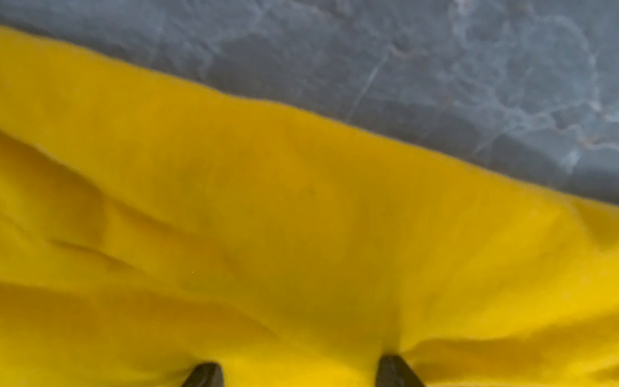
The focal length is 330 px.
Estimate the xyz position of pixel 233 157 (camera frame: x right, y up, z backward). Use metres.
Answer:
(-0.016, 0.007, -0.069)

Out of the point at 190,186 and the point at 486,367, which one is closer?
the point at 190,186

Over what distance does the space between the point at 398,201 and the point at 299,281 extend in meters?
0.029

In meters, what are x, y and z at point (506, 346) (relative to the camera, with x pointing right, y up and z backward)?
(0.054, -0.039, -0.094)

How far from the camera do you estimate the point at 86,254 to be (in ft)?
0.242

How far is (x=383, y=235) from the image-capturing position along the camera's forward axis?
0.078 meters

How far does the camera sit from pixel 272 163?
2.76 inches

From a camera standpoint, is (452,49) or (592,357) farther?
(592,357)

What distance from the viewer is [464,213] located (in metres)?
0.077

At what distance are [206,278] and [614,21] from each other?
0.093 meters

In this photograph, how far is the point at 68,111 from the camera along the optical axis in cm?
6.3

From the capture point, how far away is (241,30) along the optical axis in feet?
0.193

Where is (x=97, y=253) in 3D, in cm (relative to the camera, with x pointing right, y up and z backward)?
(-4.8, -1.3, -7.4)

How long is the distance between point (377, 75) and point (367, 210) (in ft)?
0.090

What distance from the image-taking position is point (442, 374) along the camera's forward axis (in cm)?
9.4

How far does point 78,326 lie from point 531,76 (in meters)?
0.112

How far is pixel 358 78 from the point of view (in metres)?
0.064

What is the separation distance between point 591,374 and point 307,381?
0.262 ft

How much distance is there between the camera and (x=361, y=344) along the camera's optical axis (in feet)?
0.295

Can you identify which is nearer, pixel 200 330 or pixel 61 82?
pixel 61 82

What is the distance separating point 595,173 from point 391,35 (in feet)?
0.183
